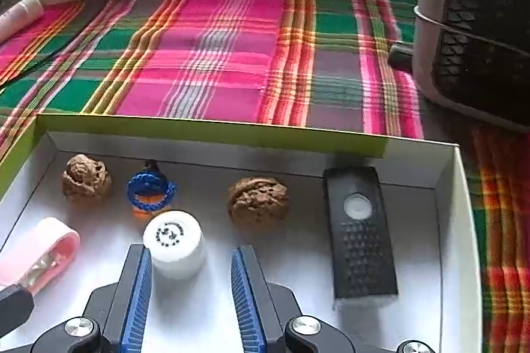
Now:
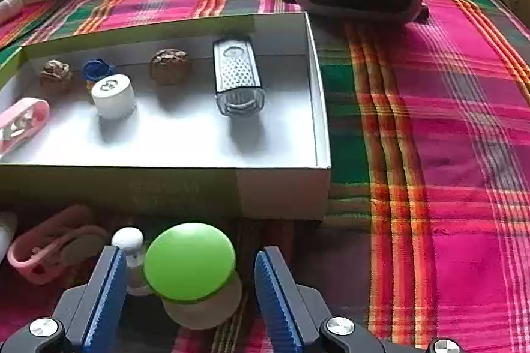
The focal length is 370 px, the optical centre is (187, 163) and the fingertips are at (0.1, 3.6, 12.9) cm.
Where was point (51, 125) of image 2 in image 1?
[83, 262]
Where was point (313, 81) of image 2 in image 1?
[454, 260]
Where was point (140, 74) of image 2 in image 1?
[210, 197]
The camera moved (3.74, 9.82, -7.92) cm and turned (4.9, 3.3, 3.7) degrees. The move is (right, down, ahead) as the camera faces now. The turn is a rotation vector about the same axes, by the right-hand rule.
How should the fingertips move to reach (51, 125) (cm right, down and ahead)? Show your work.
Match in image 1: (83, 262)
Lens distortion: small
Corrected for the turn = (83, 262) rotated by (-4.9, -3.3, -3.7) degrees = (64, 307)
Parallax in y = 307 − 125 = 182 px
Pixels from centre = 307 − 163 = 144 px
Depth = (focal length × move down − pixels from centre × move ahead) / parallax = (370 × 9.82 − 144 × (-7.92)) / 182 = (3633.4 − (-1140.48)) / 182 = 4773.88 / 182 = 26.2 cm
Right of the camera ≈ -10.1 cm
Down from the camera ≈ -2.8 cm
From the fingertips = (right, down, depth) − fingertips = (-10.1, -2.8, 26.2) − (0.1, 3.6, 12.9) = (-10.2, -6.4, 13.3) cm
Would the fingertips close on that exact spot? no
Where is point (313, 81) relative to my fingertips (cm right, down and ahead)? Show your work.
Match in image 1: (454, 260)
Lens distortion: too large to triangulate
Depth ≈ 20.4 cm
Right of the camera ≈ 7.4 cm
Down from the camera ≈ -4.8 cm
From the fingertips = (right, down, depth) − fingertips = (7.4, -4.8, 20.4) − (0.1, 3.6, 12.9) = (7.3, -8.4, 7.5) cm
Would the fingertips close on that exact spot? no
